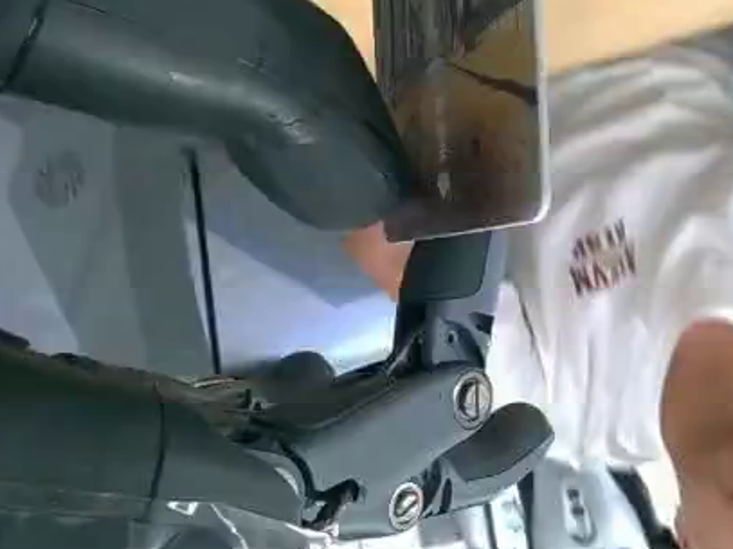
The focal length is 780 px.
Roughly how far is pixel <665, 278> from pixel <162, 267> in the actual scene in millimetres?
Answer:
About 783 mm.
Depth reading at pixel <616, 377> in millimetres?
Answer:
Approximately 795 mm.
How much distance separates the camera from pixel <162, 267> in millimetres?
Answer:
1251 mm, roughly.
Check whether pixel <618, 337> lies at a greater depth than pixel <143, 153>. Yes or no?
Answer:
No.
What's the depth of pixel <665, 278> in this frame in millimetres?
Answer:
Somewhere near 781 mm.
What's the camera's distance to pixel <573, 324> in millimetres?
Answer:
The camera is 813 mm from pixel <573, 324>.
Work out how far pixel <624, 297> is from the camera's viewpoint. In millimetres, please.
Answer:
It's 799 mm away.
